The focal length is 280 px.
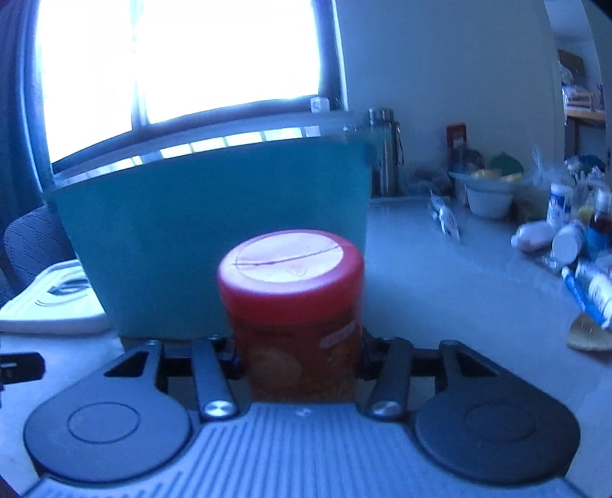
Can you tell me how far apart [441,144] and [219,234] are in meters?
0.749

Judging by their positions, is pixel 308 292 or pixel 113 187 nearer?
pixel 308 292

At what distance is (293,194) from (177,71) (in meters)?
1.008

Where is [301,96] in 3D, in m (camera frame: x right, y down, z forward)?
(-0.008, -0.521, 0.815)

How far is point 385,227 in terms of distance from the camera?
0.504 metres

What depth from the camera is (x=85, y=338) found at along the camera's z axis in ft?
0.839

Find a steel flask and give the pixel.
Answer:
[386, 153]

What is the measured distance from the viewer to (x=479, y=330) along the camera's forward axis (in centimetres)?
23.0

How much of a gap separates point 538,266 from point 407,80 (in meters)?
0.603

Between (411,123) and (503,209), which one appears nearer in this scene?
(503,209)

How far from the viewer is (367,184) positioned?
0.187m

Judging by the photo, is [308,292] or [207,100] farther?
[207,100]

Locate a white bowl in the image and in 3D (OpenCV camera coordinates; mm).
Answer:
[490, 199], at (378, -119, 483)

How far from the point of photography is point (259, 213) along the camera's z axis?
0.611 ft

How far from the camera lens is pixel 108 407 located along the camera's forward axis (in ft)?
0.154

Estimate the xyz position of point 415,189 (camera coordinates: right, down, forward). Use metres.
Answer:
(0.289, -0.178, 0.686)

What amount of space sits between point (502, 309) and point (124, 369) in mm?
323

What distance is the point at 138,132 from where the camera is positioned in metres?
0.831

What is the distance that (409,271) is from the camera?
35.1cm

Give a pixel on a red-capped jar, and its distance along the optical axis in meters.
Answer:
[295, 314], 0.076 meters
